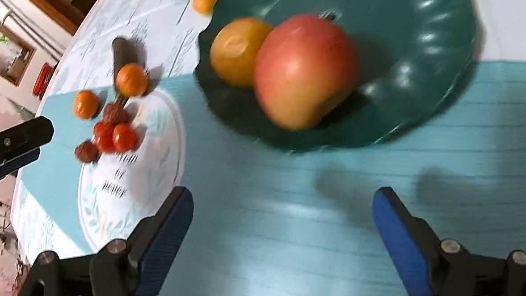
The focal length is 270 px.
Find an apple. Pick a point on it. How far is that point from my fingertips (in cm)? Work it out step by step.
Where the fingertips would meet: at (284, 191), depth ~ 12.9 cm
Apple: at (307, 61), depth ~ 13.9 cm
Ahead = object depth - fingertip depth = 13.9 - 12.9 = 1.0 cm
Right of the fingertips ~ 1.2 cm
Down from the fingertips ~ -6.5 cm
Straight-line distance = sqrt(ahead**2 + right**2 + down**2) = sqrt(1.0**2 + 1.2**2 + (-6.5)**2) = 6.7 cm
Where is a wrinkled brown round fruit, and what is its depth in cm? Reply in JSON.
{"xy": [86, 152], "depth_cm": 27.3}
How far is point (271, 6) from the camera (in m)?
0.26
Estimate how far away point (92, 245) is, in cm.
23.2
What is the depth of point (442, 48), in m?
0.16
